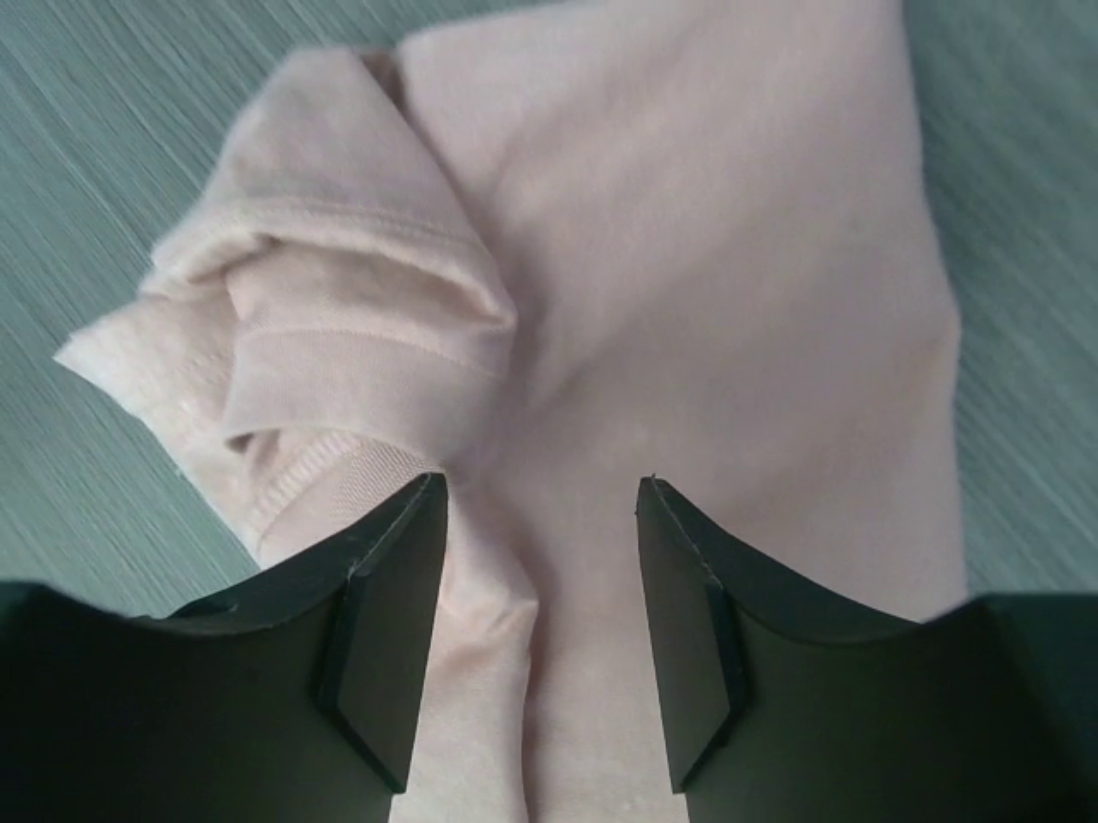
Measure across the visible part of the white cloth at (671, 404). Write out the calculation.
Physical size ≈ 20.2 cm
Edge pixels: (203, 490), (956, 352)
Apparent size = √((956 - 203)² + (490 - 352)²) = 766 px
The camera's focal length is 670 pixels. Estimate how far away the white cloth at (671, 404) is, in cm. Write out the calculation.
Distance from the camera = focal length · physical size / apparent size = 670 · 20.2 / 766 = 17.7 cm
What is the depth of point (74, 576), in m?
0.290
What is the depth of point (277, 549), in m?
0.173
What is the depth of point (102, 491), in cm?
27.4
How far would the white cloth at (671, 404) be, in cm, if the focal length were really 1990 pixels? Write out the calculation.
Distance from the camera = focal length · physical size / apparent size = 1990 · 20.2 / 766 = 52.5 cm
